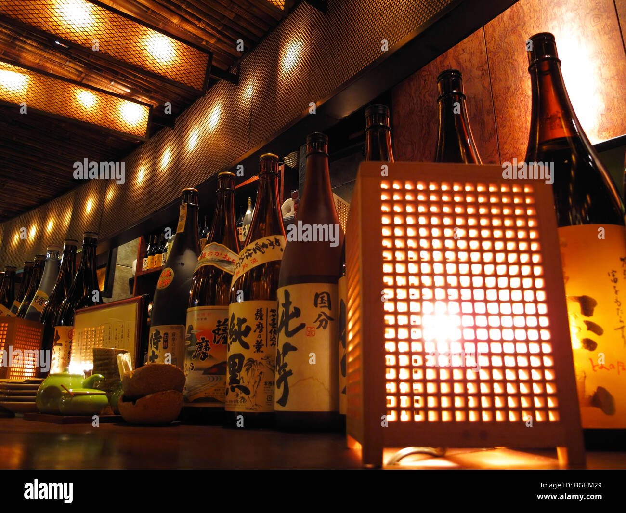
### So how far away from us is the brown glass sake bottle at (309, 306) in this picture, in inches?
It's roughly 29.2 in from the lens.

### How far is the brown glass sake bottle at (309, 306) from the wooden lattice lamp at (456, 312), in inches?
I'd say 11.6 in.

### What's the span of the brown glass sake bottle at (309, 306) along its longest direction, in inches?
I'd say 15.6 in.

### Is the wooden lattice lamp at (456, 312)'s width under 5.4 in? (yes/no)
No

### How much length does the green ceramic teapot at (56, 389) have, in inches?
Around 4.5 in long.

